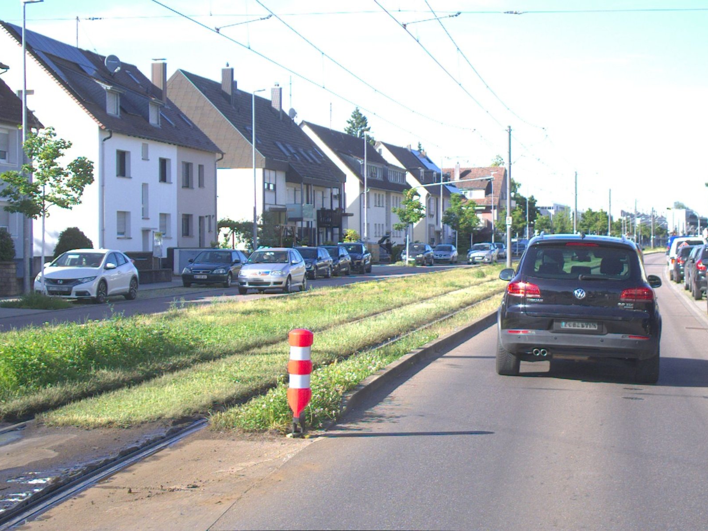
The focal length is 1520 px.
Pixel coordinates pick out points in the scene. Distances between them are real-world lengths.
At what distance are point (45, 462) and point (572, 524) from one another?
3.79m

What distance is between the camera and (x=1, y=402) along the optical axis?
12915mm

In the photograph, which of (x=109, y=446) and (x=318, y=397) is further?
(x=318, y=397)

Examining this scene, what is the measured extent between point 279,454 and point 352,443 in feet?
2.64

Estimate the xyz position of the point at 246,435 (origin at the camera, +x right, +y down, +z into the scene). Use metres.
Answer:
(-0.82, 1.29, 11.56)

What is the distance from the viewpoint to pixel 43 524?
315 inches

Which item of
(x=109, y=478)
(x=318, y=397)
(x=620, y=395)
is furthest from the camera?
(x=620, y=395)

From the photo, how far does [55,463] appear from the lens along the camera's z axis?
33.4ft

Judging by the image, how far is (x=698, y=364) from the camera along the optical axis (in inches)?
831

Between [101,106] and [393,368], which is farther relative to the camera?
[101,106]

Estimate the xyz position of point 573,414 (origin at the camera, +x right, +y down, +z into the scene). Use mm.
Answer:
(2031, 1370, 14049)

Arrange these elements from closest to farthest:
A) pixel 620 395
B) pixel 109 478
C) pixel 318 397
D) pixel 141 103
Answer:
1. pixel 109 478
2. pixel 318 397
3. pixel 620 395
4. pixel 141 103

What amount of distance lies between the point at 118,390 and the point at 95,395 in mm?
576

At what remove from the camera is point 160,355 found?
1746cm

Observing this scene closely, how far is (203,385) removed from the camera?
1501cm

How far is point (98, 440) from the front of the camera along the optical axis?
11.4 metres

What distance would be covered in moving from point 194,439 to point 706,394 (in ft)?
23.7

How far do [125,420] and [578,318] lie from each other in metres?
5.93

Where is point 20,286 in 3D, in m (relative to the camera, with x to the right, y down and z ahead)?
(-9.73, 0.62, 44.03)

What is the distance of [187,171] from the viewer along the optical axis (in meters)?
79.5

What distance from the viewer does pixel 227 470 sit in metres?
10.1

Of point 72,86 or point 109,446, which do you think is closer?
point 109,446

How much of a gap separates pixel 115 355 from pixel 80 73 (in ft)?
185
